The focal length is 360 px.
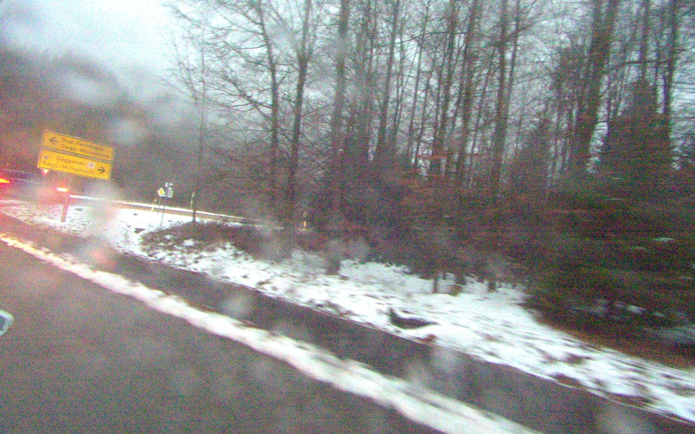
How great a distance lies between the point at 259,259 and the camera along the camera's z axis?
1137 centimetres

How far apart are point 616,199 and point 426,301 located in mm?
4165

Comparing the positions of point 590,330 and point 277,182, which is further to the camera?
point 277,182

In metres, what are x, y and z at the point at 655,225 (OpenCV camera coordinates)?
(5.96, -0.02, 6.96)

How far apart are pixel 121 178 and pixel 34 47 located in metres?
15.6

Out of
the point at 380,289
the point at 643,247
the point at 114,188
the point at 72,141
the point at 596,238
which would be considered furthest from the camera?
the point at 114,188

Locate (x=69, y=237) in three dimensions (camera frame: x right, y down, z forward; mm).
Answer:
(-8211, 304, 10497)

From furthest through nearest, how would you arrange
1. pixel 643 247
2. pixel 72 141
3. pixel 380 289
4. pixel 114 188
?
pixel 114 188
pixel 72 141
pixel 380 289
pixel 643 247

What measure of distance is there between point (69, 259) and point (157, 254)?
490 cm

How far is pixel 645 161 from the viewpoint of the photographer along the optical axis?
7.81 m

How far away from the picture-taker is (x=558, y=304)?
23.7 ft

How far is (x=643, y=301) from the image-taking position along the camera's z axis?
6090mm

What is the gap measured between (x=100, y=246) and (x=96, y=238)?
2125 mm

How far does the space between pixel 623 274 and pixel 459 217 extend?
5340mm

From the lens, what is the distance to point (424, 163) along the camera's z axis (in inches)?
374

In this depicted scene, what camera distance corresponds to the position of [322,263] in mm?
13248

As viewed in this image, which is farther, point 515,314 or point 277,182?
point 277,182

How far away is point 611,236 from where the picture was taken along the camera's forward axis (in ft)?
21.3

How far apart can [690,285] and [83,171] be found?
17.7 m

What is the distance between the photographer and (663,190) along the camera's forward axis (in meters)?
6.93

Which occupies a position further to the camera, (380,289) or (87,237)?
(87,237)

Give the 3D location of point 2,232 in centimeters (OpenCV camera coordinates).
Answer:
(-905, 14, 932)

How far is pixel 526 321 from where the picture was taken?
7.06 m
